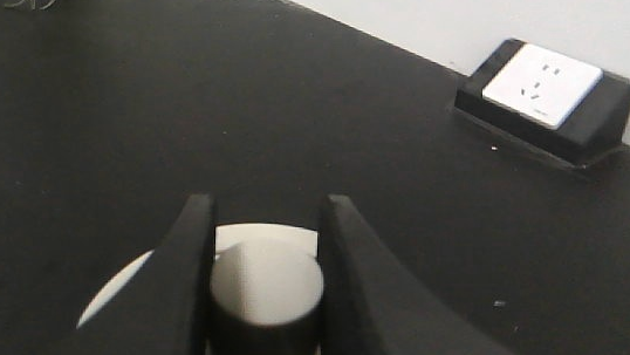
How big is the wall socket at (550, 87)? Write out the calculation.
Physical size: about 8.8 cm
Edge pixels: (504, 66), (580, 101)
Apparent size = sqrt((580 - 504)^2 + (101 - 66)^2) = 84 px
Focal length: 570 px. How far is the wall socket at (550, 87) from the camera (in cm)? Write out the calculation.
Depth = focal length * physical size / apparent size = 570 * 8.8 / 84 = 59.7 cm
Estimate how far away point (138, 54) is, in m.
0.758
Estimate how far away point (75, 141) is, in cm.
56.2
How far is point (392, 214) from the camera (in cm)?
48.4
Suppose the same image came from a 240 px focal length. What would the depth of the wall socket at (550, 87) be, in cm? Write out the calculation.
Depth = focal length * physical size / apparent size = 240 * 8.8 / 84 = 25.1 cm
